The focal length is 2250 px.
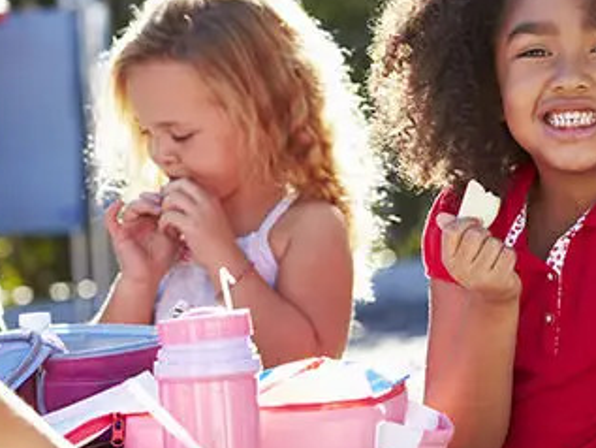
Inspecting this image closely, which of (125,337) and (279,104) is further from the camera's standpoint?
(279,104)

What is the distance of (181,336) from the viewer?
224 cm

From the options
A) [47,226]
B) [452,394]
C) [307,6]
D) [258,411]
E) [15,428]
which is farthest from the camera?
[307,6]

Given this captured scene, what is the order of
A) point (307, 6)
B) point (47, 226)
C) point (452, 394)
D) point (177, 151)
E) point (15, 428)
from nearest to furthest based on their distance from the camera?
point (15, 428) → point (452, 394) → point (177, 151) → point (47, 226) → point (307, 6)

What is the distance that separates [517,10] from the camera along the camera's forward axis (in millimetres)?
2812

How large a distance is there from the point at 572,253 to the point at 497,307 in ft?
0.52

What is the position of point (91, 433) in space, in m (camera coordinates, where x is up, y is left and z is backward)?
(-0.22, 0.21, -2.34)

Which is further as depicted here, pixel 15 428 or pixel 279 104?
pixel 279 104

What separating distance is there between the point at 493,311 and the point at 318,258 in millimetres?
679

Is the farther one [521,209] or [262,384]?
[521,209]

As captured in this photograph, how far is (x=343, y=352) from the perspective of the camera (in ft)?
10.7

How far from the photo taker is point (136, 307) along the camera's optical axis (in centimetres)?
336

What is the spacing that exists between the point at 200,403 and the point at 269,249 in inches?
43.3

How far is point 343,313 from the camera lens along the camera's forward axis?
3279mm

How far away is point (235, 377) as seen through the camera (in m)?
2.24

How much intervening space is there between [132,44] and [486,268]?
1.02 m

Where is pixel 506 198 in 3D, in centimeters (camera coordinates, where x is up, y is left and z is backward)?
(3, -27, -290)

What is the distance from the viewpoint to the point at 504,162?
292 cm

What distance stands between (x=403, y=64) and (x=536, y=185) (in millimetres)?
259

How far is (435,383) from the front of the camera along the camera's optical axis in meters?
2.78

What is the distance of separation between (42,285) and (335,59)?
6.85 m

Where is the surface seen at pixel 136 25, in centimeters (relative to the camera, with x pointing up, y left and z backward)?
(30, 25, -345)

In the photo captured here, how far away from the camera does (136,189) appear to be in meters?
3.61
